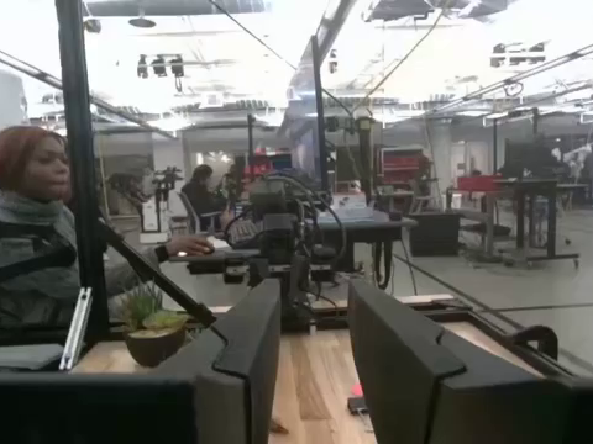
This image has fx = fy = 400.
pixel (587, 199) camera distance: 433 cm
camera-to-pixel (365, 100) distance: 445 cm
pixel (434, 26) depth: 416 cm
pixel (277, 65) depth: 428 cm
